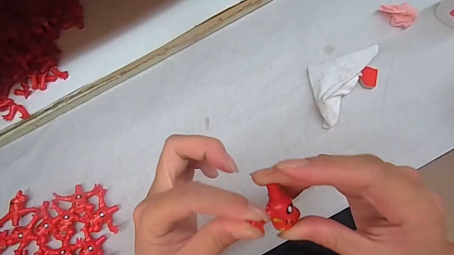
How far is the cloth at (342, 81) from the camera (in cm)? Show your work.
Edges: (307, 72), (378, 49)
Real size ~ 8.2 cm
Size in the image = sqrt((378 - 307)**2 + (72 - 49)**2) = 75 px
Focal length ~ 270 px
Depth = focal length * real size / size in the image = 270 * 8.2 / 75 = 29.5 cm
